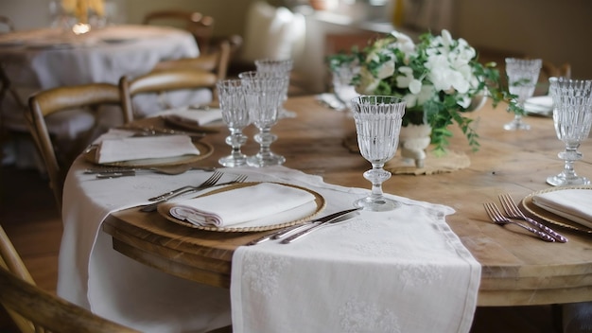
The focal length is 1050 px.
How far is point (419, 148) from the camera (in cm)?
194.3
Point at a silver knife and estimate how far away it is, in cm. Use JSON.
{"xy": [300, 226], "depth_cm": 159.5}
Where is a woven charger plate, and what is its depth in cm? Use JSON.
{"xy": [246, 229], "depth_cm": 157.1}
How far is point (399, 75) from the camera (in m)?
1.92
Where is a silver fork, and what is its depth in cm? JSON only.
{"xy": [189, 190], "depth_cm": 177.2}
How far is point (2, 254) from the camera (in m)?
1.59
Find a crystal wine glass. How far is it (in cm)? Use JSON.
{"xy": [377, 143], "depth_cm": 168.0}
